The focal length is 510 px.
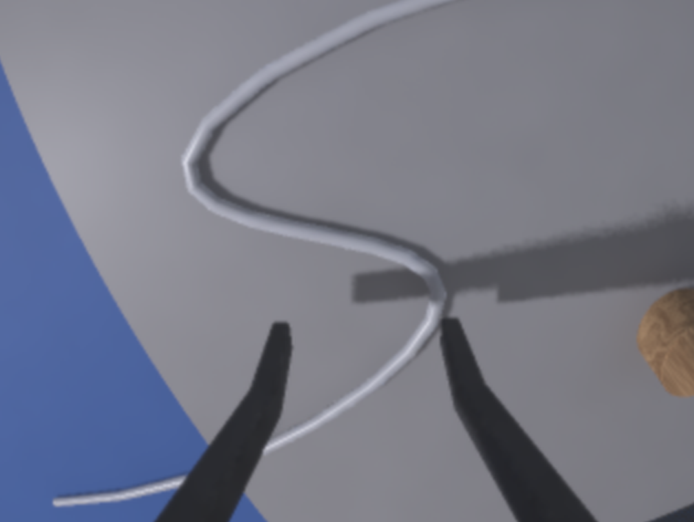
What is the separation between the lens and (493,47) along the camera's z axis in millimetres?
124

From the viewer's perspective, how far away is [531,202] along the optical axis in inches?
5.54

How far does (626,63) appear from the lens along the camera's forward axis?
12.1 cm

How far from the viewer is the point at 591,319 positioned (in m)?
0.155

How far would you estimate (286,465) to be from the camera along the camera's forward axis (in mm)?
191

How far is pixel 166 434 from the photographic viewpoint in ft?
0.624

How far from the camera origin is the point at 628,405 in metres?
0.170

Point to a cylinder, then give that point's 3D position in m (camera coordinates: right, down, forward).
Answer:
(688,341), at (0.105, 0.025, 0.133)

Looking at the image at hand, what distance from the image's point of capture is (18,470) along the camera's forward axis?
21.6 centimetres

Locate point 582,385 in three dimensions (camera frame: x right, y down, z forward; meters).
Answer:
(0.084, 0.045, 0.167)
